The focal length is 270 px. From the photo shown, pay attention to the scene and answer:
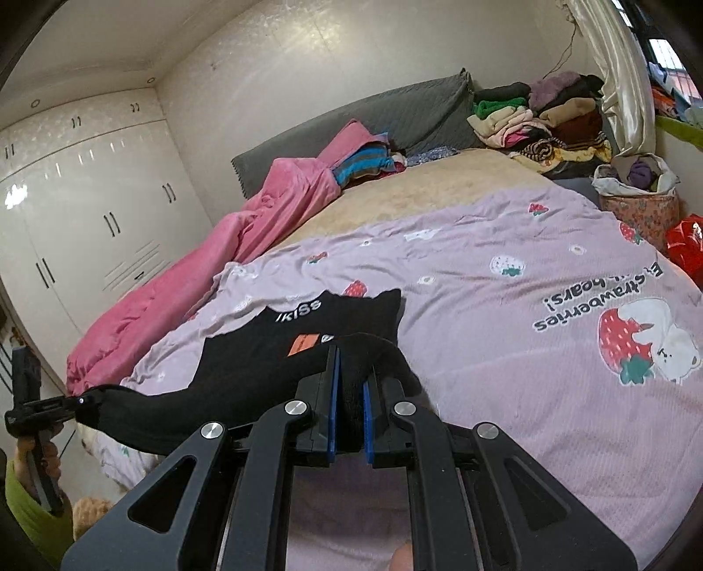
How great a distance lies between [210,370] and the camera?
0.43 metres

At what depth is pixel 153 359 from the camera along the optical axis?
0.58m

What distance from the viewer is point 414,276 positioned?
48.1 centimetres

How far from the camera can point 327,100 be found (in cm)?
190.7

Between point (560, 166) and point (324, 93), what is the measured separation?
190.4 cm

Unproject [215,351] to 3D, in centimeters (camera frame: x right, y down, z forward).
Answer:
(-26.5, 12.5, 47.9)

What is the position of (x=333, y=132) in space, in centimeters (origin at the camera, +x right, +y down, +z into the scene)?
(-12.7, -124.0, 189.4)

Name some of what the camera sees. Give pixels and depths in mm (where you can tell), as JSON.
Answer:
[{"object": "grey headboard", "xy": [395, 118], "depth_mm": 1727}, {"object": "garment", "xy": [281, 346], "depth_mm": 421}, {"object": "plush toy", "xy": [89, 511]}, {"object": "cloth basket", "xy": [636, 202]}]

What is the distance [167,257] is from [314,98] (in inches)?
79.77

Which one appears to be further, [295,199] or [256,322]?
[295,199]

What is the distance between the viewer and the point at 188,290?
0.79 meters

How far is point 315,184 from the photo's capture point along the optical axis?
1.49 m

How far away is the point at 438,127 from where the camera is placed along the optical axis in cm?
165.8

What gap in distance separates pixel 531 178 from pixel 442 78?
148.0 centimetres

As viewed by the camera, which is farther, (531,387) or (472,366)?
(472,366)

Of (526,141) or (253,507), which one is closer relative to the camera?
(253,507)

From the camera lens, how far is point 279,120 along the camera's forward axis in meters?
2.06

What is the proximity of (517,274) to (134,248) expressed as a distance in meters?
2.67
